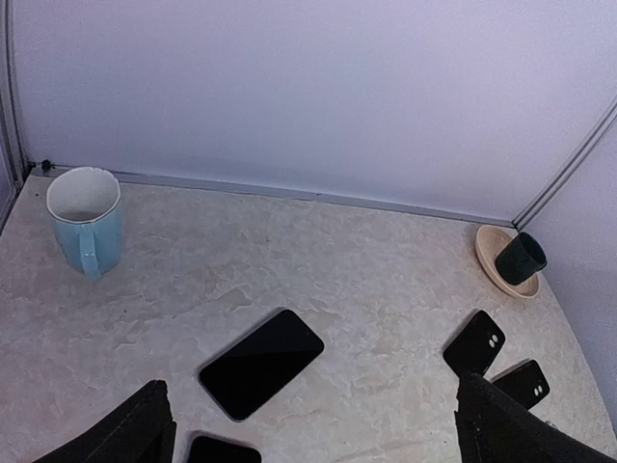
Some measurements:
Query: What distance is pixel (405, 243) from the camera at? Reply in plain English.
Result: 60.0 cm or so.
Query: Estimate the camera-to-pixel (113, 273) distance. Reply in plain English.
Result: The depth is 36.5 cm.
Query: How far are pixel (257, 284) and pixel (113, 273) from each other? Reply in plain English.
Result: Somewhere around 18.6 cm.
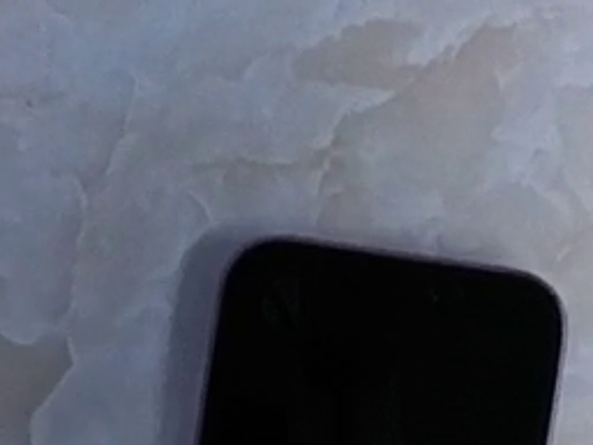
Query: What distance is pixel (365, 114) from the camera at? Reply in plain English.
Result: 17.7 cm or so.
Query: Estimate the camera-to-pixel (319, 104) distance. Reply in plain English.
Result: The depth is 17.7 cm.
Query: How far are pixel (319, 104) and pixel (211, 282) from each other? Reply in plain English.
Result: Somewhere around 4.5 cm.
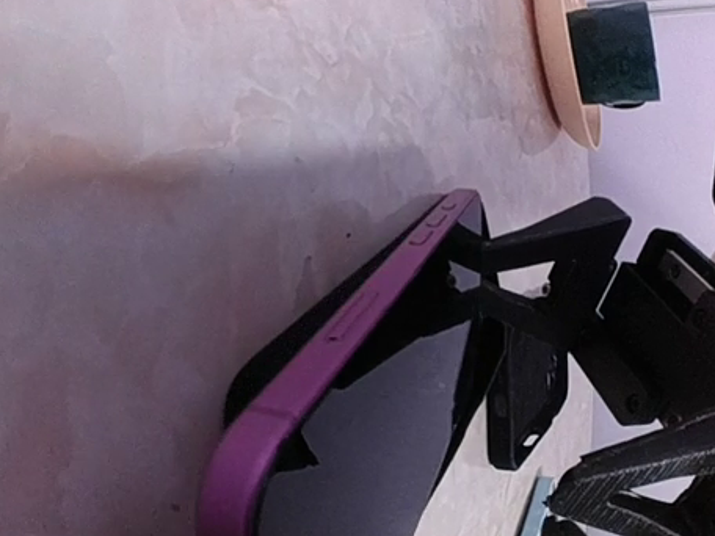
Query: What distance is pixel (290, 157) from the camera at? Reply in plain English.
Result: 13.4 cm or so.
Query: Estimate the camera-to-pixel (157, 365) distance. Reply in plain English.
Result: The depth is 9.7 cm.
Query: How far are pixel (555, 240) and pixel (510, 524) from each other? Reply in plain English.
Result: Somewhere around 18.7 cm.
